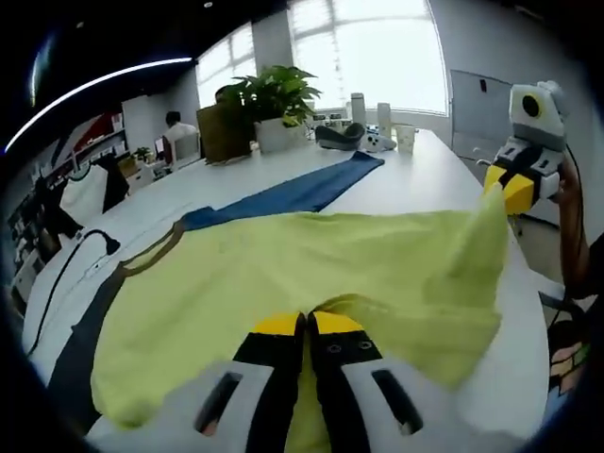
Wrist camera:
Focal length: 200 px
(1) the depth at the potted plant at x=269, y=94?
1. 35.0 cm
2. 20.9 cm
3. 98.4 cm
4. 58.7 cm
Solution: 4. 58.7 cm
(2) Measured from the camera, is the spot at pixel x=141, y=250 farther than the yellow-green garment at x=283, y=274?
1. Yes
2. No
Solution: 1. Yes
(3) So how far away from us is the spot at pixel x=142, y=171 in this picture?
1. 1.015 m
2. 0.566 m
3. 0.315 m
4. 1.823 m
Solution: 4. 1.823 m
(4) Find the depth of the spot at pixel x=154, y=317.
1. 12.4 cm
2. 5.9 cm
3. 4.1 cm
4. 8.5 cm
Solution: 1. 12.4 cm
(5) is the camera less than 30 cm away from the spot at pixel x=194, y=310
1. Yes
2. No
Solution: 1. Yes
